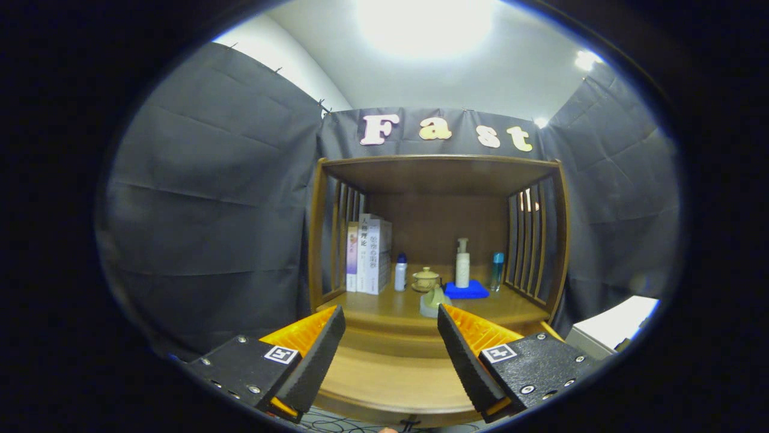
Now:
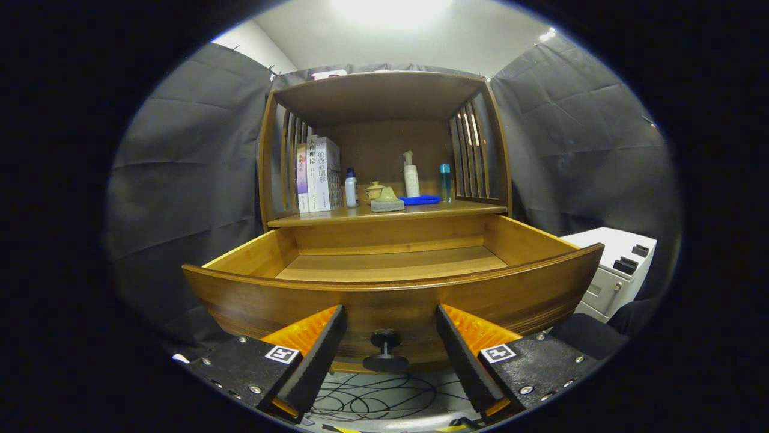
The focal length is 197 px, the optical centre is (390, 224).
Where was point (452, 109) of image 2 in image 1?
[514, 188]
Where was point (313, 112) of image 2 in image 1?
[367, 183]
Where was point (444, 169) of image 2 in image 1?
[498, 260]
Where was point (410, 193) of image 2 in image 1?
[459, 282]
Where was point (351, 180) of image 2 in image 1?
[401, 266]
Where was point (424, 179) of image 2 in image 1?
[475, 263]
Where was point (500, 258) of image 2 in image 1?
hidden
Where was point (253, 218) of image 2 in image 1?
[298, 269]
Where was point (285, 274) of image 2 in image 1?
hidden
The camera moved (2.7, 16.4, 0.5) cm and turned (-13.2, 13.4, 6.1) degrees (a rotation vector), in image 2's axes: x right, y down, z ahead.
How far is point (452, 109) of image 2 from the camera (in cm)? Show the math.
In image 1: (514, 188)
Lens distortion: too large to triangulate
Depth: about 54.6 cm
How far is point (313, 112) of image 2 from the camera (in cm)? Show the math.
In image 1: (367, 183)
Lens distortion: too large to triangulate
Depth: about 50.6 cm
